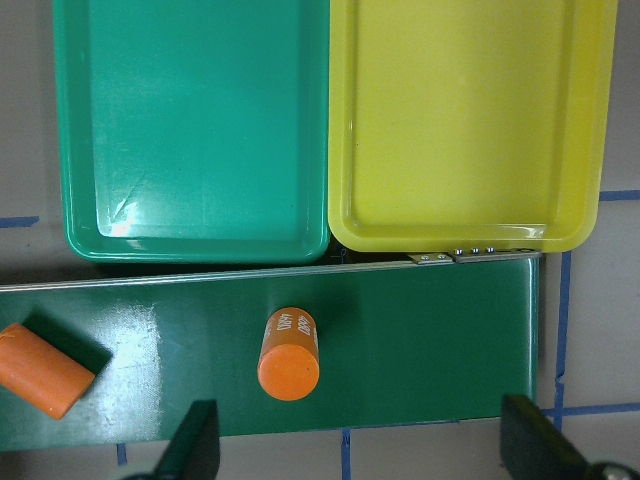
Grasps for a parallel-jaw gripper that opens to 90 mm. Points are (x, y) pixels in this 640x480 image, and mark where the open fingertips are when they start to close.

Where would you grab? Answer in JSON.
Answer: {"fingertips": [[246, 353], [330, 357]]}

